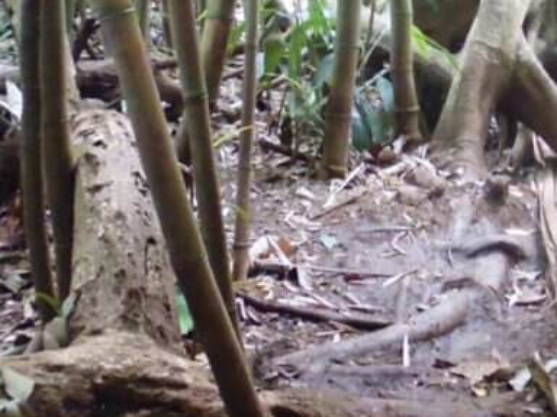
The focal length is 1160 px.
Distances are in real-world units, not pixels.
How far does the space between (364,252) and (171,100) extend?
84 centimetres

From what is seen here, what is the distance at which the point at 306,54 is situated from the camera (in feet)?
13.2

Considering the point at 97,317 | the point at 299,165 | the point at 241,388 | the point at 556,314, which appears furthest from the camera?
the point at 299,165

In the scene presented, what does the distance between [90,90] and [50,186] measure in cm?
172

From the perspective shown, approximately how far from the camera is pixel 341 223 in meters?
3.26

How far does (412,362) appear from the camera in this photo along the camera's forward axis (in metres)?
2.38

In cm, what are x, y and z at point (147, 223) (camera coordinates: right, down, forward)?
(-26, 3, 241)

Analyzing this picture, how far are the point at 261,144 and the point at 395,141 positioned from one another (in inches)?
17.0

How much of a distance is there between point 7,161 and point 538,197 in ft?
4.93

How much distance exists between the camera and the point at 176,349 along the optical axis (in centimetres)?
207

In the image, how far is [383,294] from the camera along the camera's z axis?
2858 millimetres

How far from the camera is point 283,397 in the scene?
1.77 metres

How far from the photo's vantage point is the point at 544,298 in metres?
2.71

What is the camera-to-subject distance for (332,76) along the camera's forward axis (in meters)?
3.49

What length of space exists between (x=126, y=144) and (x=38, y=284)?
623mm

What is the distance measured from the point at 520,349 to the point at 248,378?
106 centimetres

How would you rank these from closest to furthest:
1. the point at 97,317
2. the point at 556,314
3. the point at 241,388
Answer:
1. the point at 241,388
2. the point at 97,317
3. the point at 556,314

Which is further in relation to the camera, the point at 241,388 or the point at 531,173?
the point at 531,173

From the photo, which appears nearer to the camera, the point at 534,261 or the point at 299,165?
the point at 534,261

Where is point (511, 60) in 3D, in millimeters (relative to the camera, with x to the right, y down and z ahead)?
(769, -493, 3801)

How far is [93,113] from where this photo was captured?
299cm

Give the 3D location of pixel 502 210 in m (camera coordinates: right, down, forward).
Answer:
(0.63, 0.01, 3.23)

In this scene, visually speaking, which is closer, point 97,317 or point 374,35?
point 97,317
